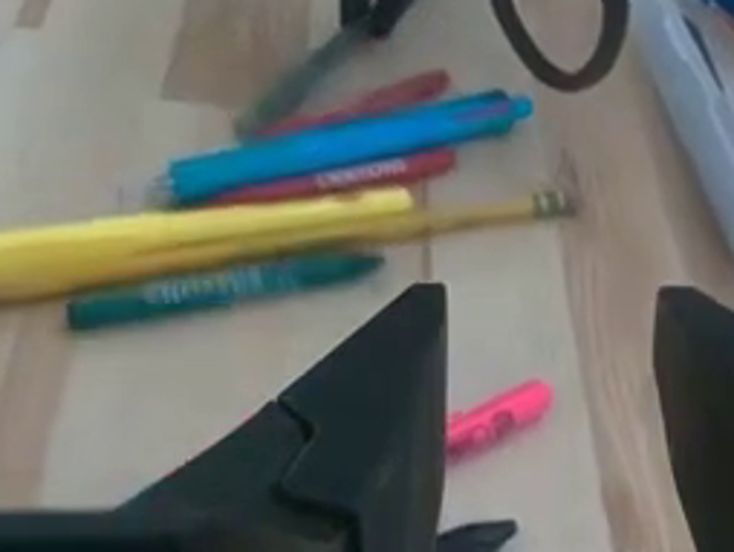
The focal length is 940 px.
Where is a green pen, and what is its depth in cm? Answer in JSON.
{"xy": [195, 293], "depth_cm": 25.5}
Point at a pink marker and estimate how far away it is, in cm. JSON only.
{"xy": [515, 408], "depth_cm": 25.1}
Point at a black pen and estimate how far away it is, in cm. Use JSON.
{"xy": [472, 541], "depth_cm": 22.3}
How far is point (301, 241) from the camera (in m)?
0.278
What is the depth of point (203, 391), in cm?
23.9
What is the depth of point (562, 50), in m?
0.390
